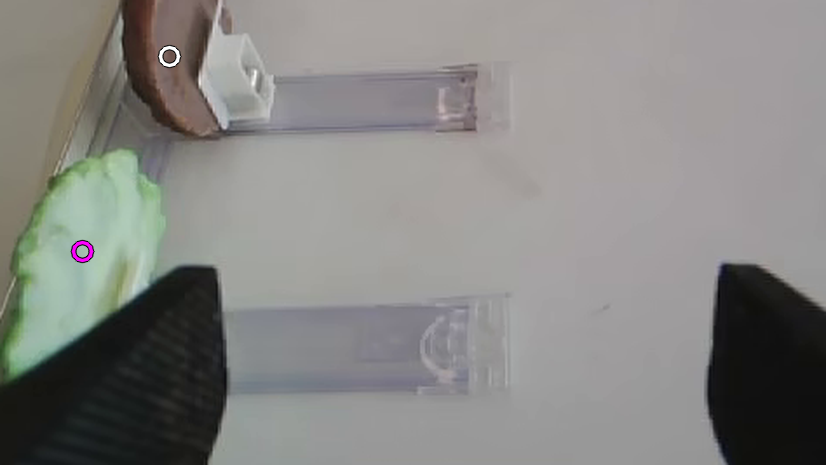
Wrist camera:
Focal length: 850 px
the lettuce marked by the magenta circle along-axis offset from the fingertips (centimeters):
14.5
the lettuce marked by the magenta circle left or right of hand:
left
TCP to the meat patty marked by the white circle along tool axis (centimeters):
23.7
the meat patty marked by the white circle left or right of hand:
left
